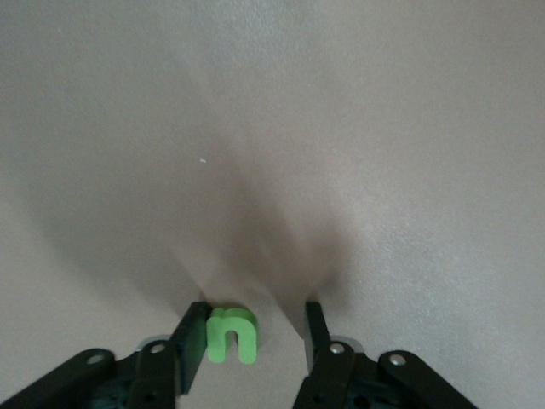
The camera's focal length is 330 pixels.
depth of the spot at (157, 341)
12.0 cm.
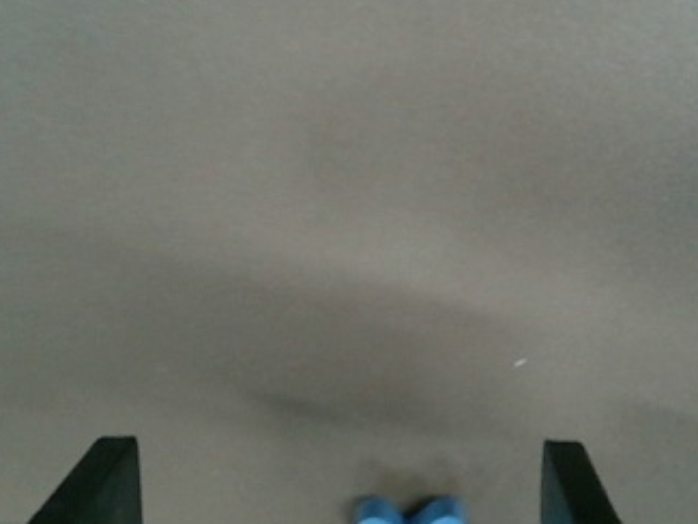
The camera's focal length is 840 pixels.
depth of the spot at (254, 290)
18.1 cm.
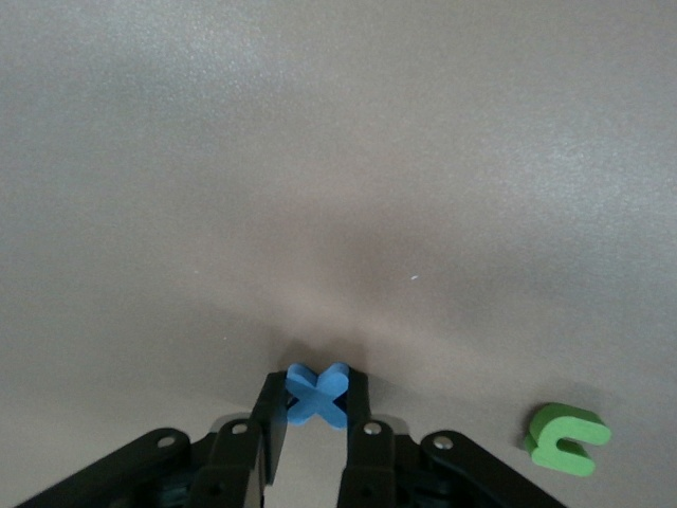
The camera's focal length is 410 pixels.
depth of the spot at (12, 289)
15.4 cm.
